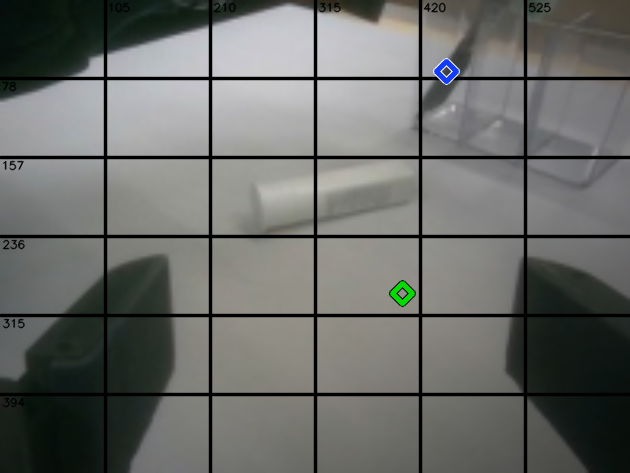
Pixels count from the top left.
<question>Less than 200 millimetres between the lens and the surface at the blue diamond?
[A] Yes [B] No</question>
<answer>B</answer>
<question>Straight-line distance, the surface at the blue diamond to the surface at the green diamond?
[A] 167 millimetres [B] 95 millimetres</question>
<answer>A</answer>
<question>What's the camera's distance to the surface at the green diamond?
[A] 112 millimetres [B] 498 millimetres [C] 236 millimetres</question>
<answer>C</answer>
